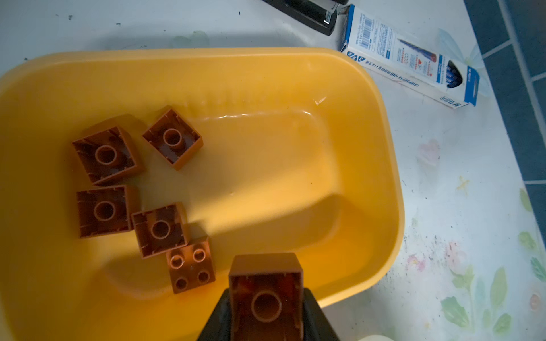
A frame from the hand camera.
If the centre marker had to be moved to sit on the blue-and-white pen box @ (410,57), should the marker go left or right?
Right.

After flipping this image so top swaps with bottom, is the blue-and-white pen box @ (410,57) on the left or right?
Right.

